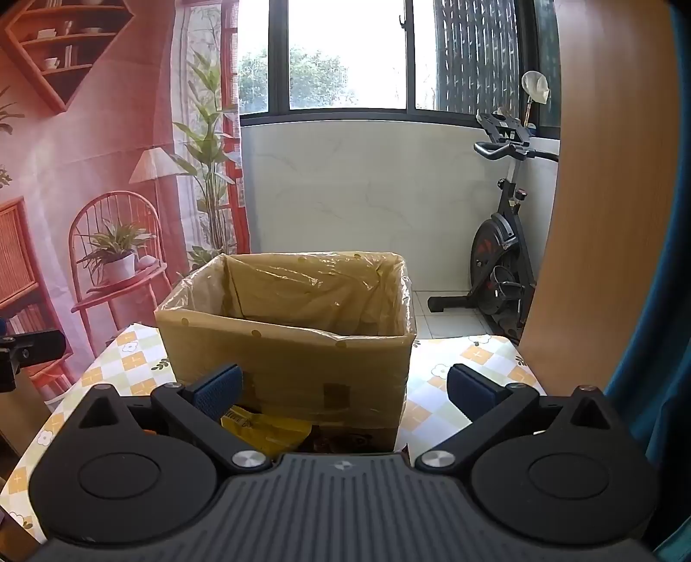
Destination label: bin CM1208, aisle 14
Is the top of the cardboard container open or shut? The top of the container is open.
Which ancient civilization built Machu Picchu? The Inca civilization built Machu Picchu.
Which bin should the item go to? The item should go to bin CM1208.
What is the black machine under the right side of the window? An exercise bike
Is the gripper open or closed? Open
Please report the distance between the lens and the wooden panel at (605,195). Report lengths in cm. 34.9
